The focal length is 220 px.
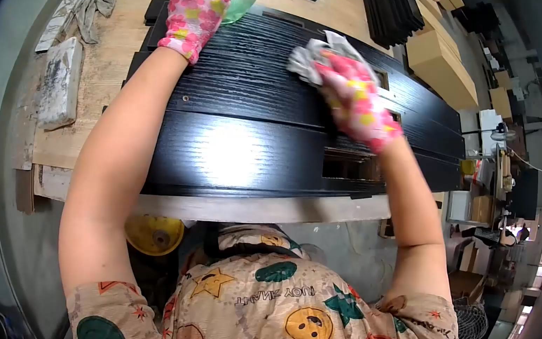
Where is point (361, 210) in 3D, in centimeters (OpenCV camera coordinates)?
(28.3, 13.3, 63.4)

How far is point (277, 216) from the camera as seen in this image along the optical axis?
0.52 metres

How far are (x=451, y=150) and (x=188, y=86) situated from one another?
1.51m

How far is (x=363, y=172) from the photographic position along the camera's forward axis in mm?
406

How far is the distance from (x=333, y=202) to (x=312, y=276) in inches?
15.64

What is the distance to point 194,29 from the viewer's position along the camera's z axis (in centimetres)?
18.6

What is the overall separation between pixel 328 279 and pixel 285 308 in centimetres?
6.7

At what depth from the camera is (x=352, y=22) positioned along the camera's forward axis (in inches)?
25.12

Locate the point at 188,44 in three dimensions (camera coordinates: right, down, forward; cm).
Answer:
(-9.1, -13.2, 19.1)

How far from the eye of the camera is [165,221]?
0.82m

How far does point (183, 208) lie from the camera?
45.9cm

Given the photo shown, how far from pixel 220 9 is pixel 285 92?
14.7cm

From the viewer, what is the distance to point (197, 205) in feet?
1.53

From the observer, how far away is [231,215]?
1.600 ft

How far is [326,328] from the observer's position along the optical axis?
0.535 ft

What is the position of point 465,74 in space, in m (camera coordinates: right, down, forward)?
(2.183, -1.093, 1.517)

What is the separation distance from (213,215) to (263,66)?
340mm
